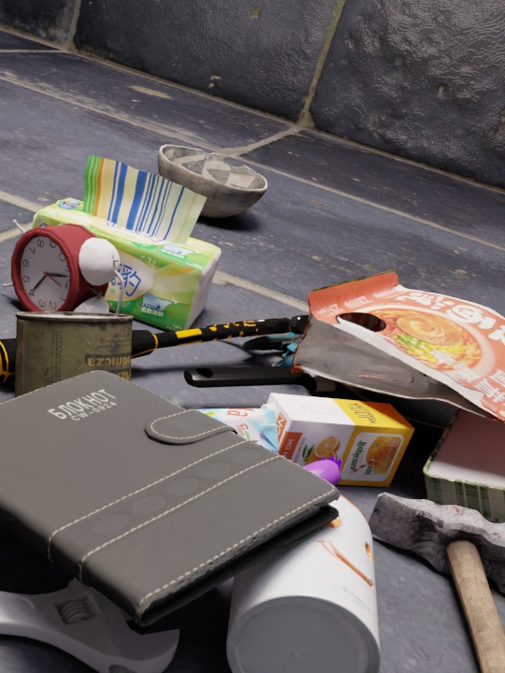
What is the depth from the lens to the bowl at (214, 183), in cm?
134.4
